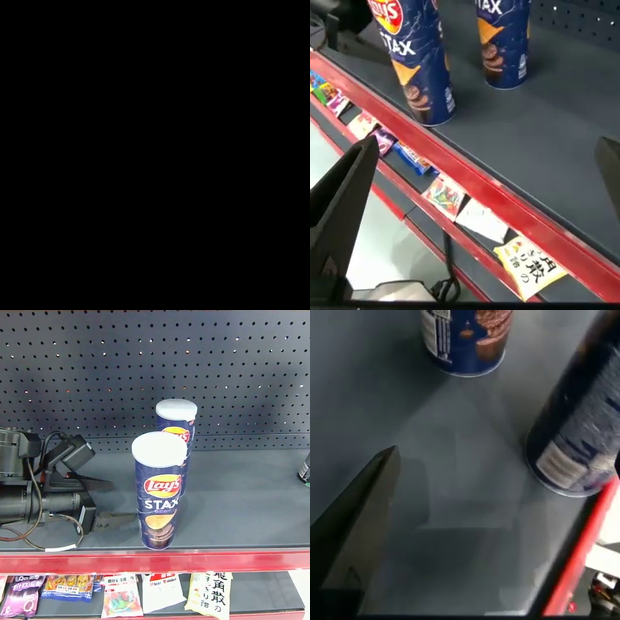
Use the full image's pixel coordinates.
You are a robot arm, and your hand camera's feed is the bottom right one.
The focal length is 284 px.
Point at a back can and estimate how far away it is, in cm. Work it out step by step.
Location: (468, 341)
Edge pixels: (424, 343), (506, 343)
Apparent size = 506 - 424 = 82 px
Actual size: about 5.9 cm
Distance = focal length * actual size / apparent size = 284 * 5.9 / 82 = 20.4 cm
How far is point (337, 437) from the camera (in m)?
0.20
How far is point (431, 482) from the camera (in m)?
0.19
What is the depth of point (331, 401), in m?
0.20
